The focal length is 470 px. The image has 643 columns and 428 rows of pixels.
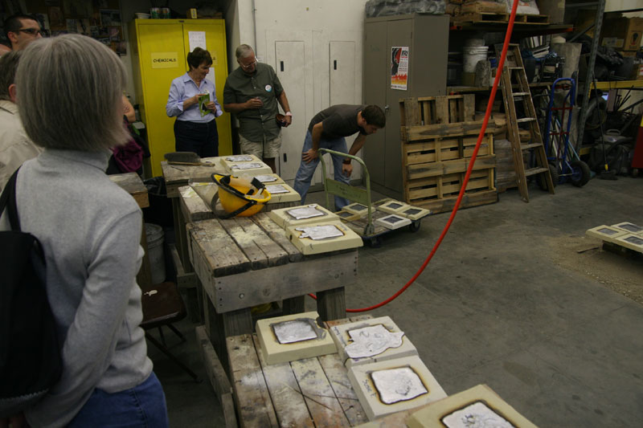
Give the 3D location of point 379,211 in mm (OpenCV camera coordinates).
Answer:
(659, -27, 5348)

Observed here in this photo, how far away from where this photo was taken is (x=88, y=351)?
111 centimetres

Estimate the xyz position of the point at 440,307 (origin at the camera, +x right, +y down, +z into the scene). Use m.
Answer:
(0.94, 0.73, 3.72)

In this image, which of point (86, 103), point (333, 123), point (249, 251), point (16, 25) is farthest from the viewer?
point (333, 123)

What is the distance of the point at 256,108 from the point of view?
18.4ft

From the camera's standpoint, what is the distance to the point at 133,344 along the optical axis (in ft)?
4.18

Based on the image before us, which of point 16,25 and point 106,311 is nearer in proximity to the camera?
point 106,311

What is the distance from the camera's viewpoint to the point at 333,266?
2.31 meters

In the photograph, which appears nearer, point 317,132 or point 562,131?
point 317,132

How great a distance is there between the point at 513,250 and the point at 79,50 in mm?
4504

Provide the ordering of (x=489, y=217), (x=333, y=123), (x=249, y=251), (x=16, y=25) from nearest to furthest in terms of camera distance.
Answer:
(x=249, y=251) < (x=16, y=25) < (x=333, y=123) < (x=489, y=217)

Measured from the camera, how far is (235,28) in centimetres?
582

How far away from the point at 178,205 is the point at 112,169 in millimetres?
841

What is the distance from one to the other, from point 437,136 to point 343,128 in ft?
5.20

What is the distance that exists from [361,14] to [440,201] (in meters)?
2.81

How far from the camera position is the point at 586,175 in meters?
6.79

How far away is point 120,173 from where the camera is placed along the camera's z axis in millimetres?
4102

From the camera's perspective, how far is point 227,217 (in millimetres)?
2629

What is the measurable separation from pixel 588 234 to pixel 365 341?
3.75m

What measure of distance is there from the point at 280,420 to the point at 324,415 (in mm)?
144

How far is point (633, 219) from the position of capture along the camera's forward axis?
18.4 feet

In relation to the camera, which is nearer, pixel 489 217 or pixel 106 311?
pixel 106 311

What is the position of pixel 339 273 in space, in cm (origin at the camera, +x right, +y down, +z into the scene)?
(9, 29, 234)
